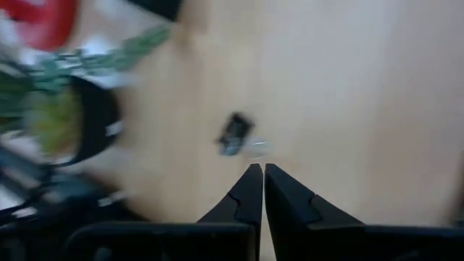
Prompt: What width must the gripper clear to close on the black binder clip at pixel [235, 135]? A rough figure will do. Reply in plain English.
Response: 2 cm

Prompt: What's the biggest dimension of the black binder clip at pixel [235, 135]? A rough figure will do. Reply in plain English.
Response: Roughly 4 cm at its longest.

